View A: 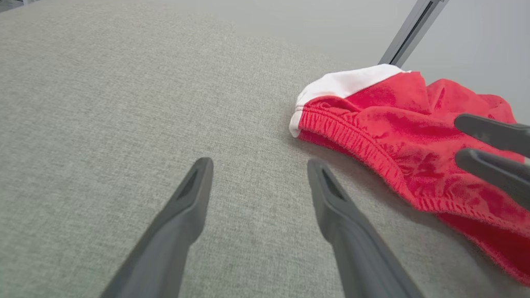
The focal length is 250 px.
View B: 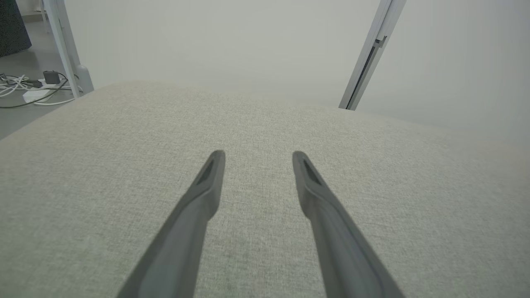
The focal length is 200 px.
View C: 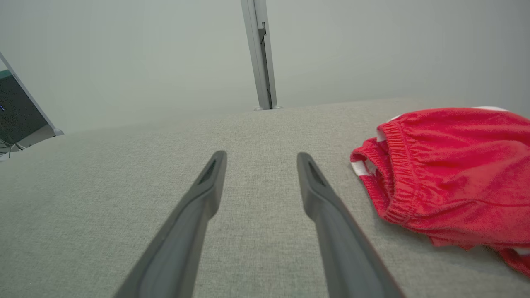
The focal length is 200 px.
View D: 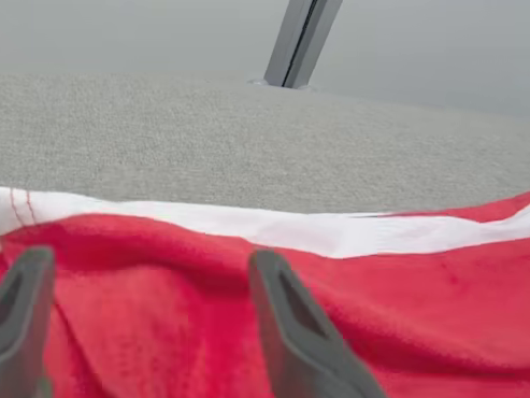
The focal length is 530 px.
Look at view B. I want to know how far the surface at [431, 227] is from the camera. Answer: approximately 7.8 inches
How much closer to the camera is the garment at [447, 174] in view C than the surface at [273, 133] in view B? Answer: 5.4 inches
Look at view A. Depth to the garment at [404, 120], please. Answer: approximately 7.7 inches
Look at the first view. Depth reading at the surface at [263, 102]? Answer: approximately 9.0 inches
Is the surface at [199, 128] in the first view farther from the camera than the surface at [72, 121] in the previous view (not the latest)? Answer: no
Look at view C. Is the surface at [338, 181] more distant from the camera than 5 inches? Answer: yes
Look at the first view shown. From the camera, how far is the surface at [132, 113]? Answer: approximately 7.1 inches
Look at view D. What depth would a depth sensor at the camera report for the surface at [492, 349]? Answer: approximately 7.7 inches
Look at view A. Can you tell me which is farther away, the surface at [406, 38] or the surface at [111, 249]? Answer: the surface at [406, 38]
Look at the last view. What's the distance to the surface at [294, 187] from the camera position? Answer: approximately 10.9 inches
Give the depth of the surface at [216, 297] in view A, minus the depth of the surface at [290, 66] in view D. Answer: -23.7 inches
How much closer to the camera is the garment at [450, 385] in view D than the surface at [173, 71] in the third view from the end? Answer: 21.1 inches
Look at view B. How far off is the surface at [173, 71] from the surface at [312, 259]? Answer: approximately 29.9 inches
